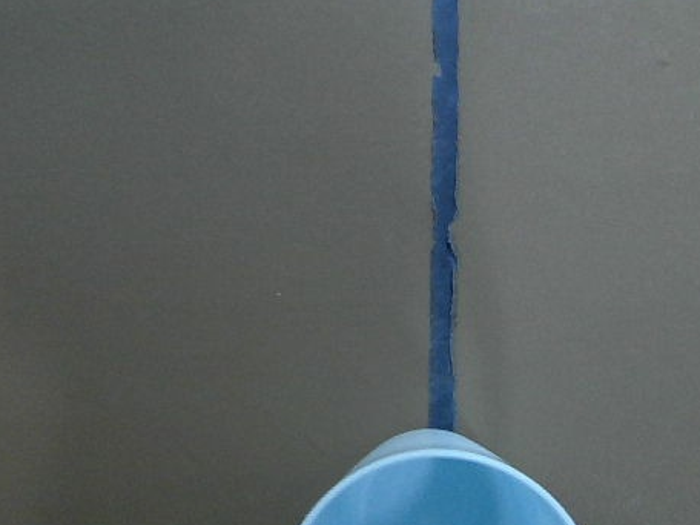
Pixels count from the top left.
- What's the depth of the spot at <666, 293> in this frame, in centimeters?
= 24.7
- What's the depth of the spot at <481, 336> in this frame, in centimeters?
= 25.1
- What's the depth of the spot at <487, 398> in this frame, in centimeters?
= 25.0
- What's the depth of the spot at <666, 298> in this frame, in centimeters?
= 24.7
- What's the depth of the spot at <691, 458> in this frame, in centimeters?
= 24.4
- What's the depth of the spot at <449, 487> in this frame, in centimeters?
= 24.4
